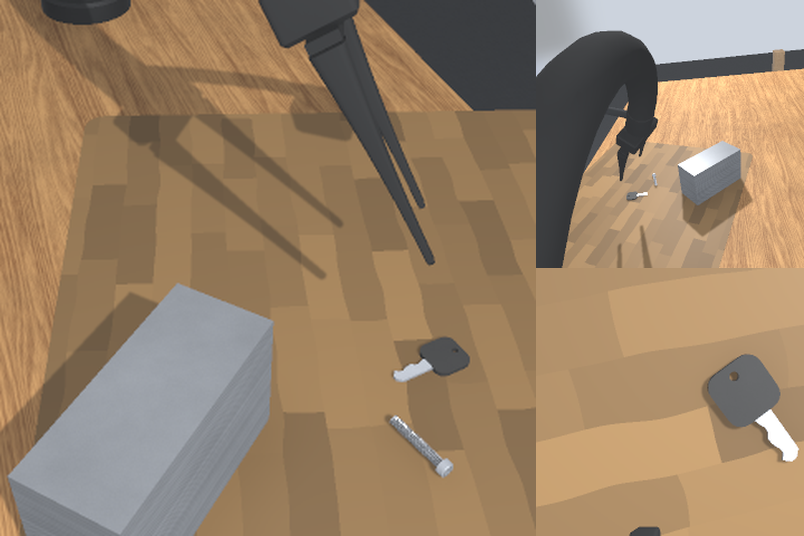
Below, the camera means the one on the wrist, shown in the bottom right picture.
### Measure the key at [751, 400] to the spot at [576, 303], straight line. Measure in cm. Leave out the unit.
7.8

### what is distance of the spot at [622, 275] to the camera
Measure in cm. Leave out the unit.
20.6

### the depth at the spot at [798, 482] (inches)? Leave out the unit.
8.6

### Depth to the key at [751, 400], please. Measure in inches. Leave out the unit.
8.3

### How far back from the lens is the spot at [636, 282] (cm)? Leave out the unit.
20.6

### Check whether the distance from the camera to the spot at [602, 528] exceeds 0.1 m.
yes

